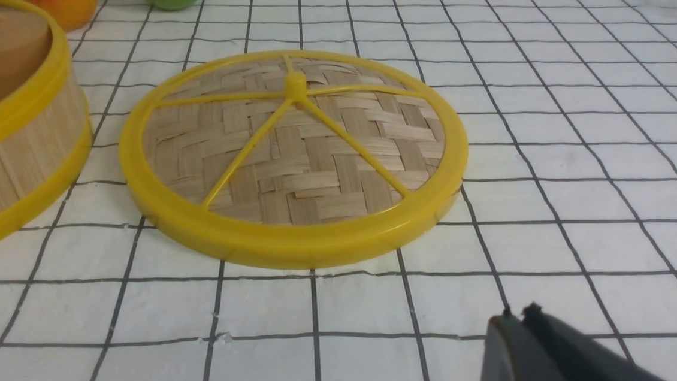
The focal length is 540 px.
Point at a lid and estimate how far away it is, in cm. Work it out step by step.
Location: (297, 155)
Opposite edges: (120, 159), (467, 159)
Size in the image = 467 − 120 = 347 px
True size ≈ 20.9 cm
Distance from the camera = focal length × true size / size in the image = 540 × 20.9 / 347 = 32.5 cm
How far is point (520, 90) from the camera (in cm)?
42.2
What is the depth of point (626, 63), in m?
0.456
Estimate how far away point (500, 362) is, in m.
0.093
